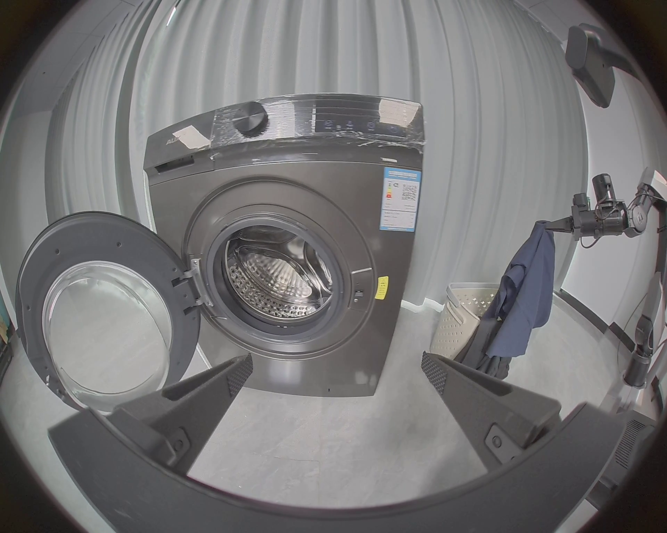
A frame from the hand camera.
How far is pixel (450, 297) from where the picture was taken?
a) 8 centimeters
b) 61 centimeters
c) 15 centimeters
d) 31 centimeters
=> b)
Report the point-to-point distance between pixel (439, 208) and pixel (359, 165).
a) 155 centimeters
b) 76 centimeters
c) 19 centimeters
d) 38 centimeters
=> b)
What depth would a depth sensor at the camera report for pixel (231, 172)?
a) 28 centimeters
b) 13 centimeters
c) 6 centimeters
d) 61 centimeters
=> a)
